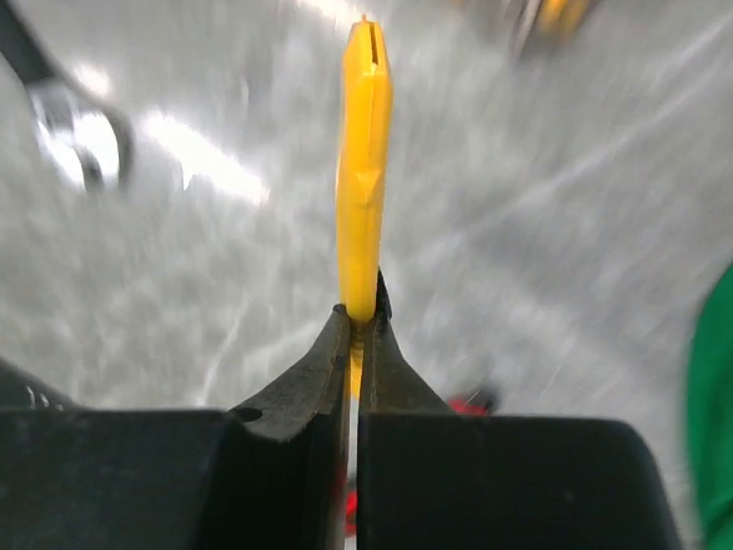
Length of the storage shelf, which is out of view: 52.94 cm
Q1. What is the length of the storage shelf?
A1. The storage shelf is 52.94 cm long.

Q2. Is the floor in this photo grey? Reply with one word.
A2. Yes

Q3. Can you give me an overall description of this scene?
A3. A dark gripper reaches in from the bottom of the photo, with a slim yellow object between the tips of its two jaws. Below is a shiny grey floor with light reflections and some lighter streaks. Blurry items sit around the edges, including something green on the right and small bits of red near the jaws.

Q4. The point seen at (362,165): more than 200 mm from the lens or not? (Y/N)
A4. N

